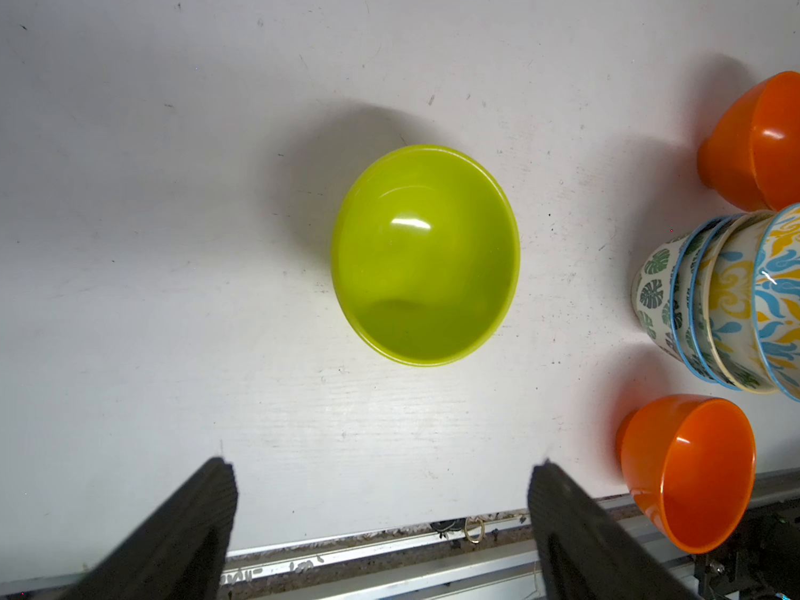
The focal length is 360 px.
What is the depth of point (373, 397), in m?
0.245
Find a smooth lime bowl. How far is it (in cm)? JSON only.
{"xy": [425, 239], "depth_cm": 23.7}
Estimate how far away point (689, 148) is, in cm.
33.4
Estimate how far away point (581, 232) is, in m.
0.297
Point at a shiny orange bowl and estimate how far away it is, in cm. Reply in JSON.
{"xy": [688, 452], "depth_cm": 31.1}
